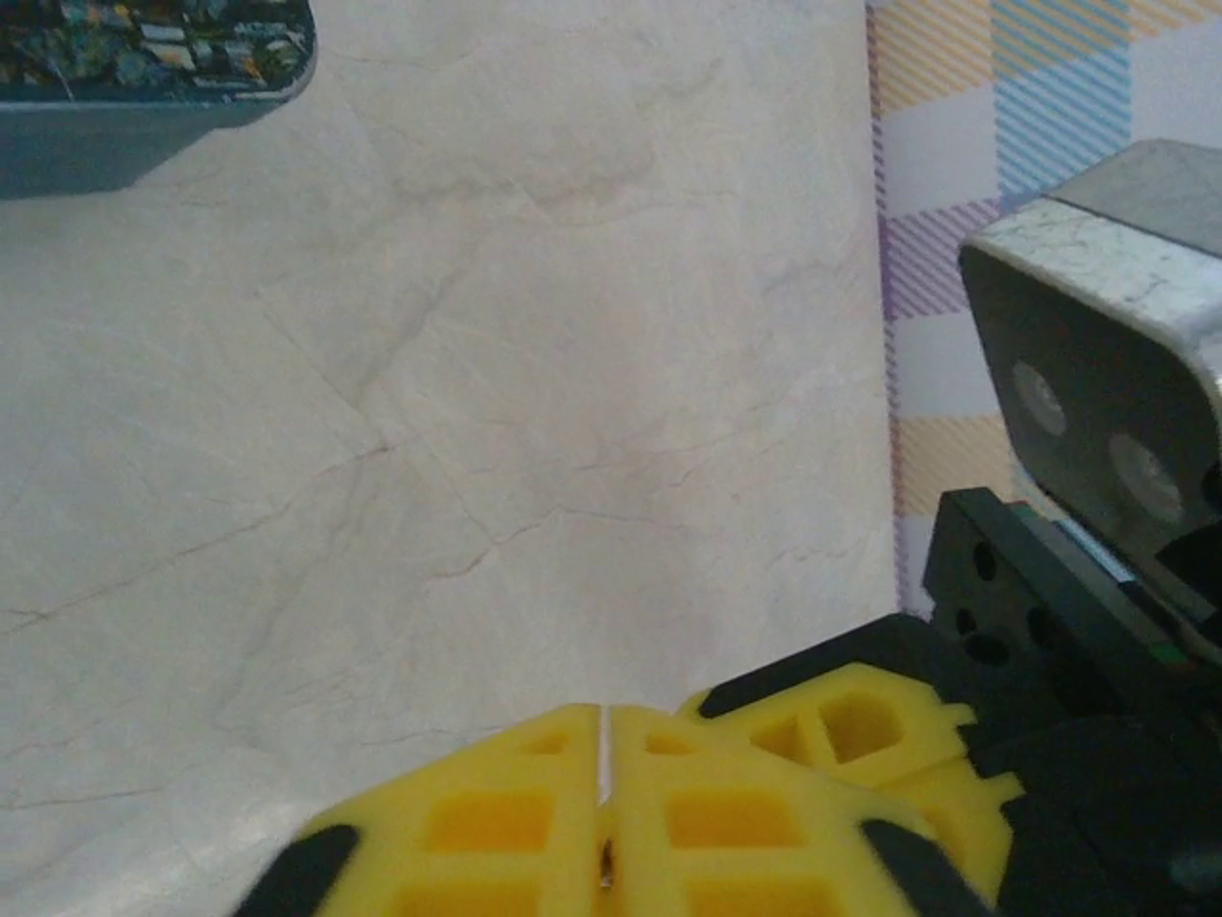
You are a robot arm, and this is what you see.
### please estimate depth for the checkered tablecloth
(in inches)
23.6

